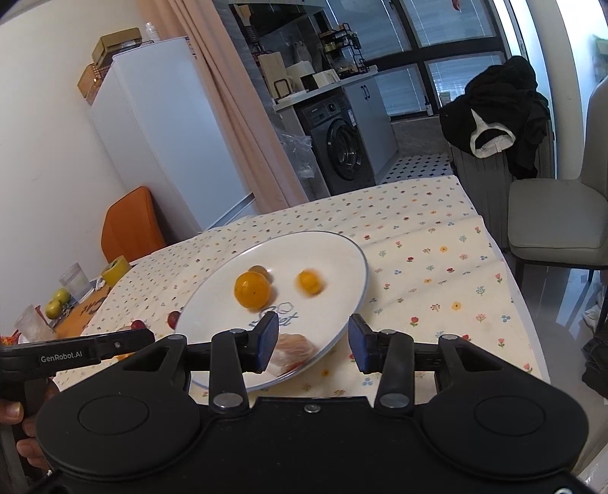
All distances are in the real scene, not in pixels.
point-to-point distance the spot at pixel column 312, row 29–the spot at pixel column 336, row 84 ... 1.13 meters
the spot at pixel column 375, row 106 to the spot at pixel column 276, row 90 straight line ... 1.08 meters
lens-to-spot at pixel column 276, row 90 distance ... 1.52 meters
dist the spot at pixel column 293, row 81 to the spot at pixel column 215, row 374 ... 2.06 meters
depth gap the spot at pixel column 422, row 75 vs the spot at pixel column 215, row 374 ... 2.02 meters
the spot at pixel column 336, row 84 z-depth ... 1.71 meters
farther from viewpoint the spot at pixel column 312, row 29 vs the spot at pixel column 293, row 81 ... the spot at pixel column 312, row 29
